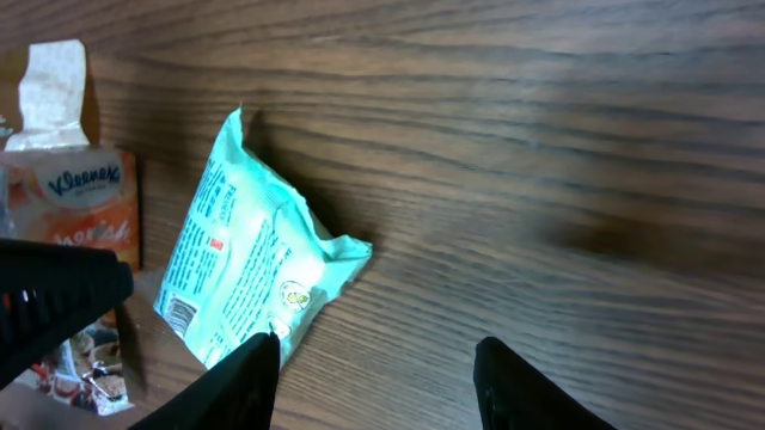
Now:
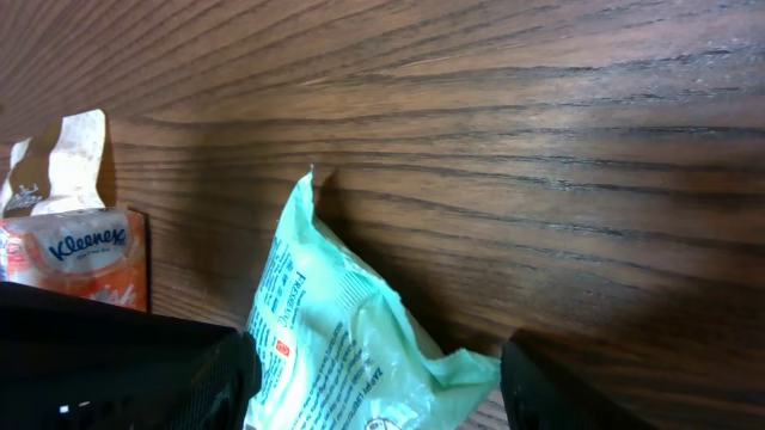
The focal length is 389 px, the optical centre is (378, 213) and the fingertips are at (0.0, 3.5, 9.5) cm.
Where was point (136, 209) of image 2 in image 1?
[126, 148]
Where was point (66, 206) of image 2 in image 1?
[46, 141]
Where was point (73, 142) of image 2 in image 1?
[47, 73]
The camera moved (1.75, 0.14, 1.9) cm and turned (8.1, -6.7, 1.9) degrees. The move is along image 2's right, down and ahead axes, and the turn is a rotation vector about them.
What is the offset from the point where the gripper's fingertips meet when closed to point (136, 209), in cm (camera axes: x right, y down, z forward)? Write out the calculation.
Same point in image 1: (126, 148)
Lens distortion: small
Without the rotation = (126, 148) rotated by (-8.1, 6.7, -1.9) degrees = (188, 213)
Disparity in x = 188 - 136 = 52 px
Pixels from centre = 188 - 378 = -190 px
Depth = (focal length · move right - pixels from centre · move ahead) / disparity = (389 · 1.75 - (-190) · 1.9) / 52 = (680.75 - (-361)) / 52 = 1041.75 / 52 = 20.0 cm
Right of the camera ≈ -12.6 cm
Down from the camera ≈ -0.2 cm
From the fingertips = (right, down, depth) - fingertips = (-12.6, -0.2, 20.0) - (0.0, 3.5, 9.5) = (-12.6, -3.7, 10.5) cm
Between the fingers? no
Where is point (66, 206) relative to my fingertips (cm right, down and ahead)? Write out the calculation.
Same point in image 1: (46, 141)
Lens distortion: small
Without the rotation = (46, 141) rotated by (-8.1, 6.7, -1.9) degrees = (120, 210)
Disparity in x = 120 - 66 = 54 px
Pixels from centre = 120 - 378 = -258 px
Depth = (focal length · move right - pixels from centre · move ahead) / disparity = (389 · 1.75 - (-258) · 1.9) / 54 = (680.75 - (-490.2)) / 54 = 1170.95 / 54 = 21.7 cm
Right of the camera ≈ -17.7 cm
Down from the camera ≈ -0.4 cm
From the fingertips = (right, down, depth) - fingertips = (-17.7, -0.4, 21.7) - (0.0, 3.5, 9.5) = (-17.7, -3.9, 12.2) cm
Between the fingers? no
